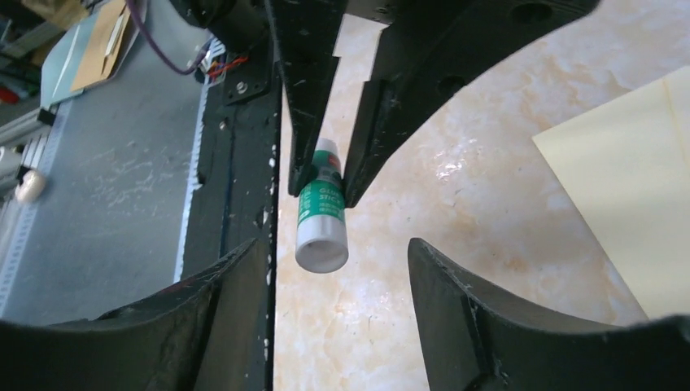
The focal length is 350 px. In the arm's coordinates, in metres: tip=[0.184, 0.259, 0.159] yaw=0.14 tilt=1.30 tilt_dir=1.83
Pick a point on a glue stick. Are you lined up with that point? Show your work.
Glue stick: pixel (322, 252)
Where the gripper would land if lowered vertically: (335, 246)
Offset right in the picture ≈ 0.003 m
Offset up in the picture ≈ -0.007 m
Picture right, in the arm's axes = (cos(yaw), sin(yaw)) = (cos(0.14), sin(0.14)) = (0.990, 0.140)
Picture up, in the arm's axes = (-sin(yaw), cos(yaw)) = (-0.140, 0.990)
Move = offset right × picture right + offset up × picture up = 0.003 × (0.990, 0.140) + (-0.007) × (-0.140, 0.990) = (0.004, -0.007) m
Goal = tip + move = (0.184, 0.259) + (0.004, -0.007) = (0.188, 0.252) m
Length of the move = √(0.004² + (-0.007)²) = 0.008 m
Lined up (within 0.02 m)? 0.008 < 0.02, so yes
